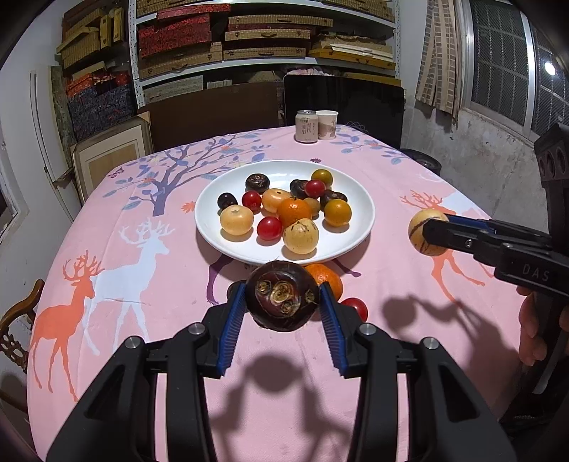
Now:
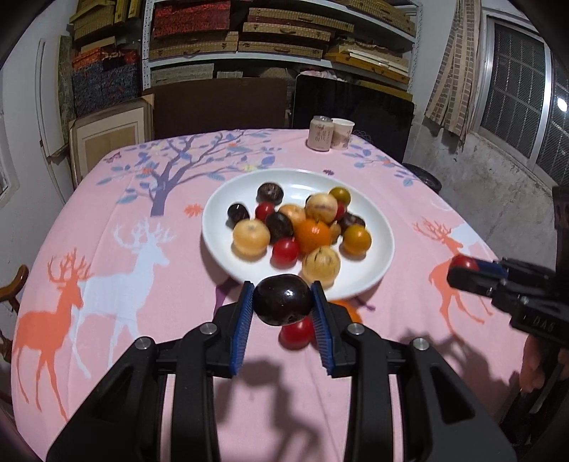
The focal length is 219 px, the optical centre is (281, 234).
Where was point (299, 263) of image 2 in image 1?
[282, 237]
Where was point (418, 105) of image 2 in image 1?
[408, 89]
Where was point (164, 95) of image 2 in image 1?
[158, 111]
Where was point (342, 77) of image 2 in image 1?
[329, 72]
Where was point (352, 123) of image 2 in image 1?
[336, 113]
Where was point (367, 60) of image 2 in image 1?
[350, 52]
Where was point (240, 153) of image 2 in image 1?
[232, 154]
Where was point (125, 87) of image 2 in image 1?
[120, 108]
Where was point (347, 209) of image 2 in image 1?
[330, 187]
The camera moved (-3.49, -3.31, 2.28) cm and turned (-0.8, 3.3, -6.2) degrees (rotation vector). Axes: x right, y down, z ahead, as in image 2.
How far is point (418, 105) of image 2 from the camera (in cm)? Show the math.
Same point in image 1: (408, 89)
Lens distortion: too large to triangulate
Depth ≈ 127.9 cm
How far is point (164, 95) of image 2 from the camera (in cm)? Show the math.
Same point in image 1: (158, 111)
Lens distortion: too large to triangulate
Depth ≈ 96.5 cm
